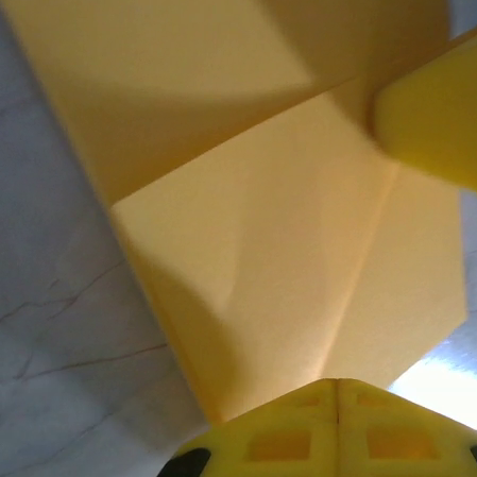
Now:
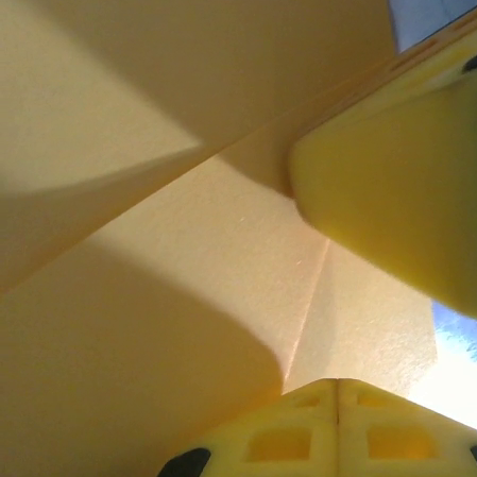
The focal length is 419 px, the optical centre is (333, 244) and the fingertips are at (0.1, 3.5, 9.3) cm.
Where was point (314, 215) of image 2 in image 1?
[392, 143]
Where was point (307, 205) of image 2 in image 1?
[387, 137]
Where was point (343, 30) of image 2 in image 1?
[415, 16]
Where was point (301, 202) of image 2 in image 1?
[381, 137]
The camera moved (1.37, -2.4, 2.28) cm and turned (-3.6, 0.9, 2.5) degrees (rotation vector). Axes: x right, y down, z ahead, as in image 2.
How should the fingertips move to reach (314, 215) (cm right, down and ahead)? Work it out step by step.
Same point in image 1: (392, 143)
Lens distortion: small
Without the rotation = (392, 143) rotated by (3.6, -0.9, -2.5) degrees = (381, 113)
Disparity in y = 113 - 215 = -102 px
Pixels from centre = 113 - 244 = -131 px
Depth = (focal length × move down - pixels from centre × move ahead) / disparity = (419 × (-2.4) - (-131) × 2.28) / (-102) = (-1005.6 - (-298.68)) / (-102) = -706.92 / (-102) = 6.9 cm
Right of the camera = (x - centre x) × depth / focal length = (314 - 333) × 6.9 / 419 = -0.3 cm
Down from the camera = (y - centre y) × depth / focal length = (215 - 244) × 6.9 / 419 = -0.5 cm
Offset = (right, down, depth) - fingertips = (-0.3, -0.5, 6.9) - (0.1, 3.5, 9.3) = (-0.4, -4.0, -2.4) cm
Between the fingers? no
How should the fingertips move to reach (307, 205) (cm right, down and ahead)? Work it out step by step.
Same point in image 1: (387, 137)
Lens distortion: small
Without the rotation = (387, 137) rotated by (3.6, -0.9, -2.5) degrees = (376, 107)
Disparity in y = 107 - 205 = -98 px
Pixels from centre = 107 - 244 = -137 px
Depth = (focal length × move down - pixels from centre × move ahead) / disparity = (419 × (-2.4) - (-137) × 2.28) / (-98) = (-1005.6 - (-312.36)) / (-98) = -693.24 / (-98) = 7.1 cm
Right of the camera = (x - centre x) × depth / focal length = (307 - 333) × 7.1 / 419 = -0.4 cm
Down from the camera = (y - centre y) × depth / focal length = (205 - 244) × 7.1 / 419 = -0.7 cm
Offset = (right, down, depth) - fingertips = (-0.4, -0.7, 7.1) - (0.1, 3.5, 9.3) = (-0.5, -4.2, -2.2) cm
Between the fingers? no
